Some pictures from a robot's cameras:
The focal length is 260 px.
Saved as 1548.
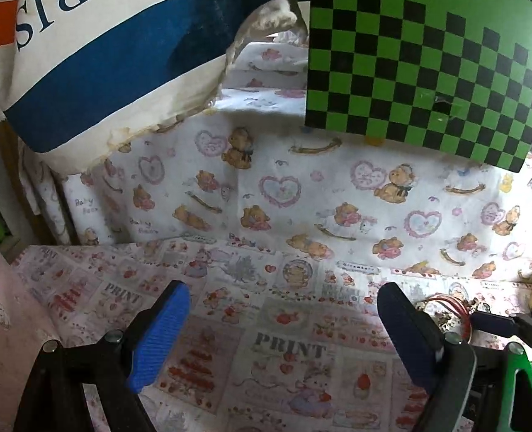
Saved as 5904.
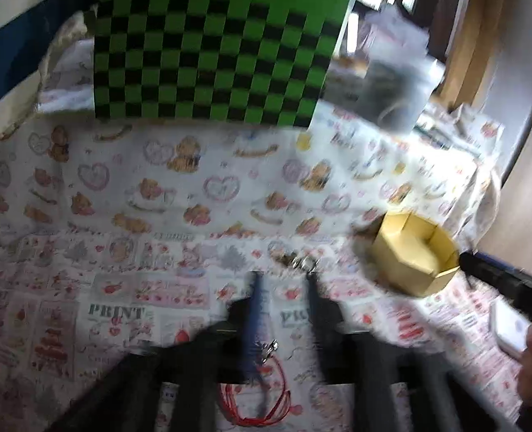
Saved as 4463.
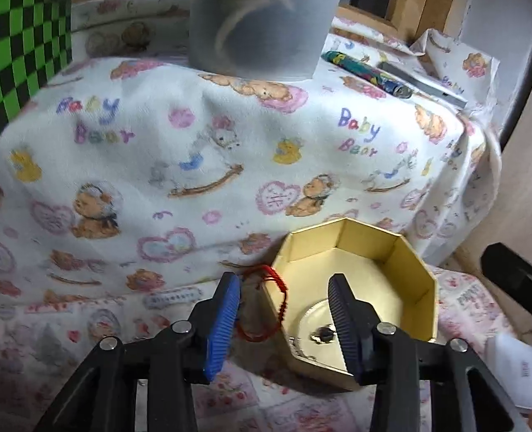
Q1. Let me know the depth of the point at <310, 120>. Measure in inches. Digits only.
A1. 4.5

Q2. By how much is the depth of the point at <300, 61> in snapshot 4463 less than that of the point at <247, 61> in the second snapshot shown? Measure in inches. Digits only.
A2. 1.5

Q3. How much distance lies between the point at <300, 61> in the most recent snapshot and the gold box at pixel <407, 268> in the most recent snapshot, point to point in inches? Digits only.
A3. 6.8

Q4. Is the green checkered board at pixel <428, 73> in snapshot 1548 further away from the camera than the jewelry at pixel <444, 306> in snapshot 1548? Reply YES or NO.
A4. NO

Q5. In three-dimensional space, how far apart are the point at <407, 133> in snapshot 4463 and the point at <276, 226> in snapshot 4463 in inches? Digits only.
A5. 4.3

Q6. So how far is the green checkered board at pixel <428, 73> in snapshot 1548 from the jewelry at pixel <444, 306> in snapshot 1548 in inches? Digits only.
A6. 8.2

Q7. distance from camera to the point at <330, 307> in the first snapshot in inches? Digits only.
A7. 8.0

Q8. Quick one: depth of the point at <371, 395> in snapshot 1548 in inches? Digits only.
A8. 5.4

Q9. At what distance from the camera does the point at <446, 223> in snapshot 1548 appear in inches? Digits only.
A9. 7.4

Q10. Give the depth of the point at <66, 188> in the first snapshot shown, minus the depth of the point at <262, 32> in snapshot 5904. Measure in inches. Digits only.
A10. 5.9

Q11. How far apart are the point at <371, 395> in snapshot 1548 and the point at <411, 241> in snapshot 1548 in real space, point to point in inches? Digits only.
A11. 5.6

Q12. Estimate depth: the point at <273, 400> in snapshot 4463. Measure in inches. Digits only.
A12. 5.2

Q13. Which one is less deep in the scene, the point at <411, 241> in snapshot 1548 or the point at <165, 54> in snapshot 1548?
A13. point at <165, 54> in snapshot 1548

